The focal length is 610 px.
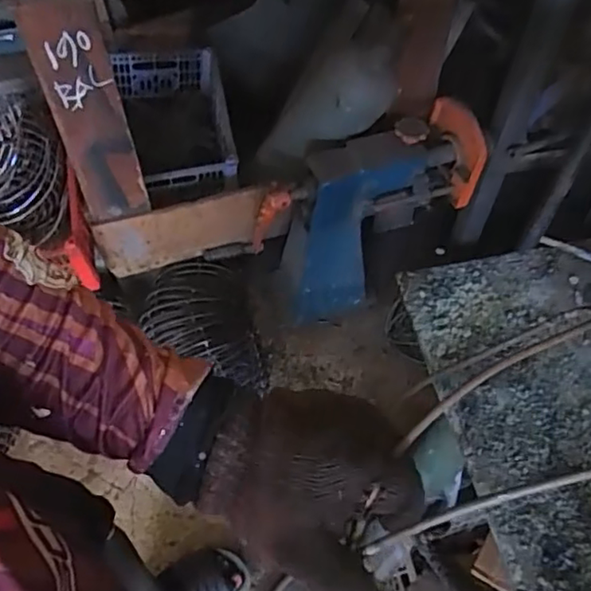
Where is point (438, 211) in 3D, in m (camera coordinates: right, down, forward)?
(0.342, -0.201, 1.468)

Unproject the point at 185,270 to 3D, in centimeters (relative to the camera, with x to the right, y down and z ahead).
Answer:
(-25.9, -5.9, 145.6)

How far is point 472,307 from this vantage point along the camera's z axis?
45.2 cm

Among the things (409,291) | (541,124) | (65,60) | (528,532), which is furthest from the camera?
(541,124)

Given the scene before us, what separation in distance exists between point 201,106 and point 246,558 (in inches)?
44.30

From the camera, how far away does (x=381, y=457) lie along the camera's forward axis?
33.0 cm

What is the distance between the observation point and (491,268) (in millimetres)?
468

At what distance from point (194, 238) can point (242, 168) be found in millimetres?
200

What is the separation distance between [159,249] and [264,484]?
3.706 feet

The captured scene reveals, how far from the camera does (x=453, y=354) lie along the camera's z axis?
1.413 ft

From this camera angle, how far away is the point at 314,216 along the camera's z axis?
1.25 metres

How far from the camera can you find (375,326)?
1.42 metres

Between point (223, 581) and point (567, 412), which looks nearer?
point (567, 412)

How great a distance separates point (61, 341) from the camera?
335 mm

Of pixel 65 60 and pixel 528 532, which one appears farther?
pixel 65 60

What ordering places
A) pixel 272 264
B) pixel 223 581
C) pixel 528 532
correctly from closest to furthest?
pixel 528 532 → pixel 223 581 → pixel 272 264

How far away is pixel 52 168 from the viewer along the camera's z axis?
1.33 metres

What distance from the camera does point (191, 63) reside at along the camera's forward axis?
1.61 meters

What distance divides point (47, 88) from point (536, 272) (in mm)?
911

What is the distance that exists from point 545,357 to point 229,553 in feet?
3.02

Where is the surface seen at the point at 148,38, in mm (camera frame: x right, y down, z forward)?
(-445, -778, 1859)

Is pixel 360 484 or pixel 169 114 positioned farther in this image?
pixel 169 114

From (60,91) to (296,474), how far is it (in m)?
0.94
